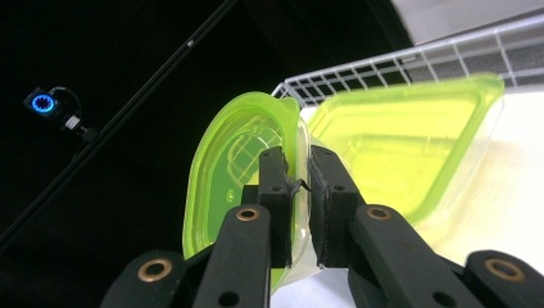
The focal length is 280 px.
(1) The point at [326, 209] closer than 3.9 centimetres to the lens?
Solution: nope
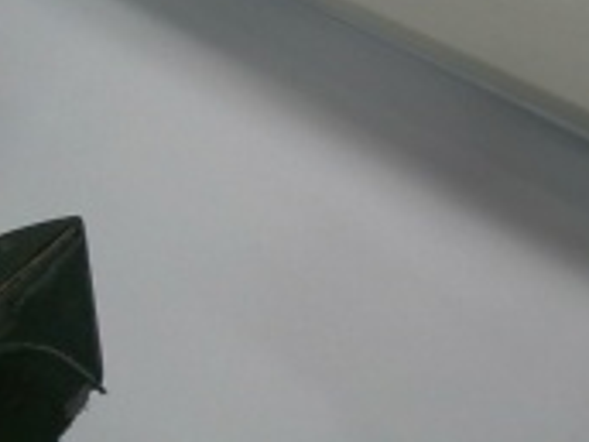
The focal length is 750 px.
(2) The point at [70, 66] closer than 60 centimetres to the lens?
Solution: yep
